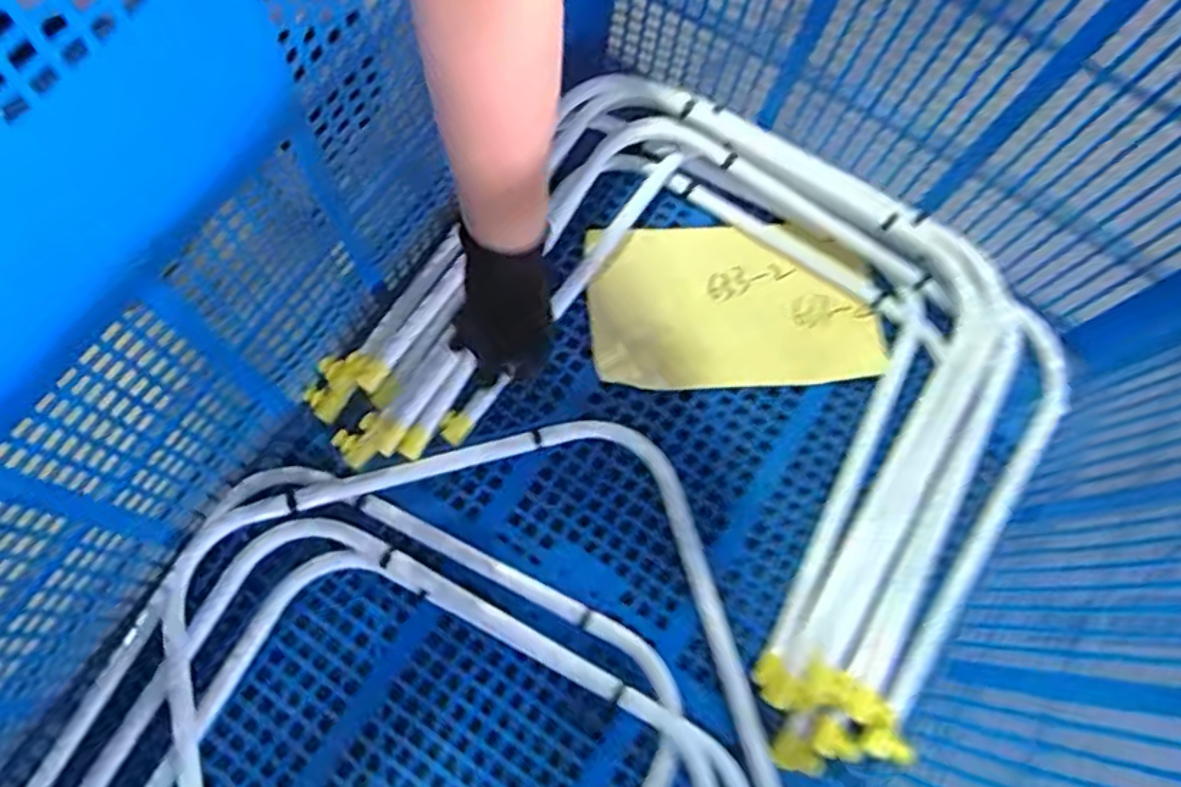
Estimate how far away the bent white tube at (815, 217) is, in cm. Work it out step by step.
Opposite edges: (794, 149), (794, 665)
Real span ≈ 48.3 cm
Span in pixels = 665 - 149 = 516 px
Focal length ≈ 810 px
Depth = focal length * real span / span in pixels = 810 * 48.3 / 516 = 75.8 cm
